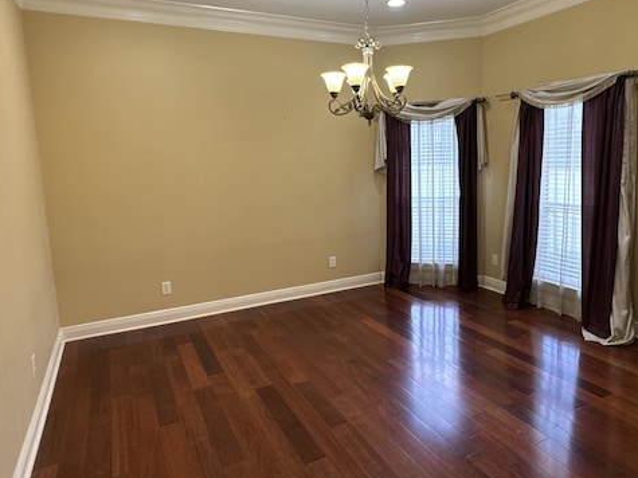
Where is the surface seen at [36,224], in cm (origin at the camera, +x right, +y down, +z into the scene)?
(-201, -11, 340)

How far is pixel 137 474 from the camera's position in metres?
2.31

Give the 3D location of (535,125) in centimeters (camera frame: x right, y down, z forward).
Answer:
(198, -104, 389)

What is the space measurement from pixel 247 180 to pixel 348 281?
1.62m

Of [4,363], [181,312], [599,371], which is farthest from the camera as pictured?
[181,312]

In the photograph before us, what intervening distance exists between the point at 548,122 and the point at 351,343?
2594 millimetres

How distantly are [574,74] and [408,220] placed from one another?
2.13m

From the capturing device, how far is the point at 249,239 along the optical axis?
4.55 meters

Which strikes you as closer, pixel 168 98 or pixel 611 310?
pixel 611 310

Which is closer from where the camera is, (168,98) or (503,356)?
(503,356)

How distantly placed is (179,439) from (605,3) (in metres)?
4.25

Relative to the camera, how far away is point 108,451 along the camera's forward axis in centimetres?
250

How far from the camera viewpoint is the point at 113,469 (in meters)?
2.36

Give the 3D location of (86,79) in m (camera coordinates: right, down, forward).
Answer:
(-1.89, -1.31, 3.79)

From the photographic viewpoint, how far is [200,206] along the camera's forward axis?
4.30 m

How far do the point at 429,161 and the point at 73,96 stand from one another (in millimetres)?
3351

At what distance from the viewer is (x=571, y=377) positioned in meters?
2.90

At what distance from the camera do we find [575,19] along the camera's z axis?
11.4 feet

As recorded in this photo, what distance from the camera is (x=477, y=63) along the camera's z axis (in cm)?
447

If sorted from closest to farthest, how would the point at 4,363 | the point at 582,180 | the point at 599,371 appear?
the point at 4,363, the point at 599,371, the point at 582,180

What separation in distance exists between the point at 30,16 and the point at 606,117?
4.53m

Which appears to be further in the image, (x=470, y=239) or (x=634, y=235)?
(x=470, y=239)

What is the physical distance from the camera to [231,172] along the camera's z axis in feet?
14.4
